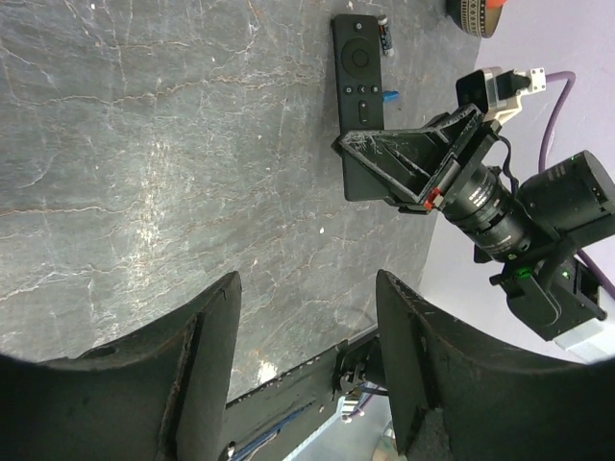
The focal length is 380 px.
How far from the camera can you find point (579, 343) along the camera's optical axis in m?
0.345

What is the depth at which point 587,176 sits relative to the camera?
0.301m

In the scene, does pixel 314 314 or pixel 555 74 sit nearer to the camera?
pixel 314 314

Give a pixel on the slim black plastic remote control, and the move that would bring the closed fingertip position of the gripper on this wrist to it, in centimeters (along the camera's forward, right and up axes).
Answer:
(357, 77), offset (17.0, 4.0, 15.0)

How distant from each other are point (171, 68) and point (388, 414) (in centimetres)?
83.5

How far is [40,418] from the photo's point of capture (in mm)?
44

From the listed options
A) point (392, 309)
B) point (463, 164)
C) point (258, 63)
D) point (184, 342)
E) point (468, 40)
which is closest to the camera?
point (184, 342)

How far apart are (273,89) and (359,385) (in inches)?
17.50

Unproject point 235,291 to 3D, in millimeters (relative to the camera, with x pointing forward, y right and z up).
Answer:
(137, -28, -22)

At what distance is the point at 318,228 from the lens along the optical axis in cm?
37.0

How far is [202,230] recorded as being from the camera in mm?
244

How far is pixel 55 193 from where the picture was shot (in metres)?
0.165

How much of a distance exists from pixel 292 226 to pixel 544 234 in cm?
22.4

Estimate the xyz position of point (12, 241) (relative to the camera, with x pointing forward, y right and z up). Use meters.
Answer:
(0.156, -0.126, -0.004)

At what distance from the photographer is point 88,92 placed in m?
0.167

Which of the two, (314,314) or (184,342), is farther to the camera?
(314,314)

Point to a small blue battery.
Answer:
(389,96)

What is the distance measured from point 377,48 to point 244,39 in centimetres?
13.5

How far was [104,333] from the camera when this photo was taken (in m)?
0.202
